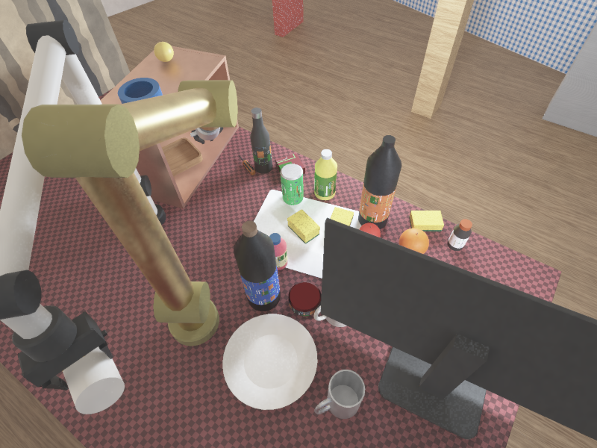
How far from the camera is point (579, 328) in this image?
0.522 meters

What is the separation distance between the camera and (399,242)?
1080 millimetres

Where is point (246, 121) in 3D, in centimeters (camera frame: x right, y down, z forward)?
(-32.8, -64.8, 246.3)

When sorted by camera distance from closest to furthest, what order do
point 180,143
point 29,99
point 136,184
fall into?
point 136,184 < point 29,99 < point 180,143

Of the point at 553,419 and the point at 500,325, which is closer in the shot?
the point at 500,325

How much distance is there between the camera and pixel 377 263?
63.2 cm

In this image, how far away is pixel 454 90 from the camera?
259.8cm

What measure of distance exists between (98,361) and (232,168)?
80.5 centimetres

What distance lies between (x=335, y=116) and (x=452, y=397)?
192.5 centimetres

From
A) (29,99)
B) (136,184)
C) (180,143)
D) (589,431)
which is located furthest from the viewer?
(180,143)

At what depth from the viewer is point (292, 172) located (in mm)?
1132

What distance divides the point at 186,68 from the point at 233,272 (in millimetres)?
640

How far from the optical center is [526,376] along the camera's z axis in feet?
2.225

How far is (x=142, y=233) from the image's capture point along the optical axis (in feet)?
2.060

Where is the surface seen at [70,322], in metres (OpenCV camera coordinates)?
(-0.342, 0.147, 0.585)

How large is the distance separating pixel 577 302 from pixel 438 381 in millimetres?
1270

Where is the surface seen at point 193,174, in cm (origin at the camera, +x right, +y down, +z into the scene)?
(-34.8, -16.5, 129.6)

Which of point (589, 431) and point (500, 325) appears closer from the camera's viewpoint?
point (500, 325)

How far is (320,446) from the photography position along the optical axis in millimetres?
825

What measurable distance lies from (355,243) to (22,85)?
1353 millimetres

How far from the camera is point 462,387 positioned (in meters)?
0.878

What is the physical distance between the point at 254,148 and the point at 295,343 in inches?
23.97

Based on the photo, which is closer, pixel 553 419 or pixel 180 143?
pixel 553 419
